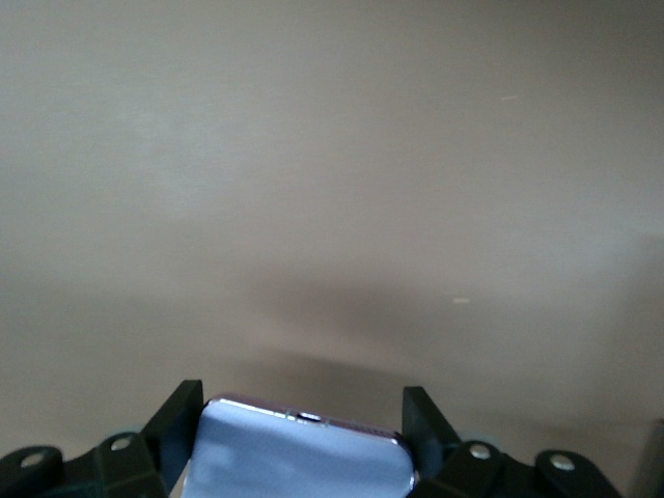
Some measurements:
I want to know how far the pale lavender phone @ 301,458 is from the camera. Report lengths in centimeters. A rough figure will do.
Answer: Maybe 12 centimeters.
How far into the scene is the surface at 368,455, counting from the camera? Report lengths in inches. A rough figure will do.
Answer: The surface at 368,455 sits about 5 inches away.
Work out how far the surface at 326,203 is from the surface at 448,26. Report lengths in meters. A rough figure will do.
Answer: Approximately 0.14 meters.
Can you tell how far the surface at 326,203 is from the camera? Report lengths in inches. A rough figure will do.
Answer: That's 10 inches.
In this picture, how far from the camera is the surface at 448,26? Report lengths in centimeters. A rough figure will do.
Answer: About 26 centimeters from the camera.
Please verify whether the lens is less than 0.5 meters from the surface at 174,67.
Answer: Yes
